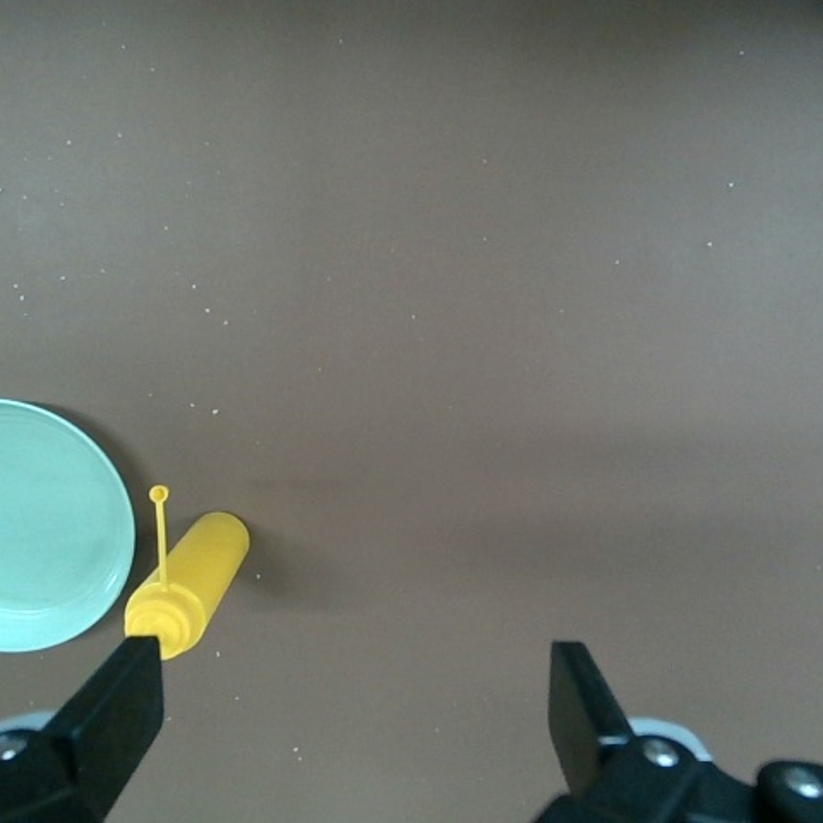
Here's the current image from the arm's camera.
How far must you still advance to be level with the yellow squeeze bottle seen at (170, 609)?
20.3 centimeters.
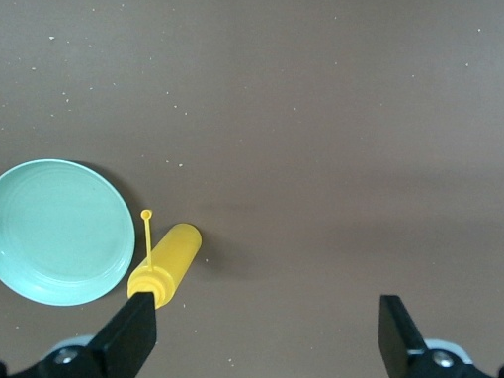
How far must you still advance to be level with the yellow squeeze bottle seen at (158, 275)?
20.7 centimeters.
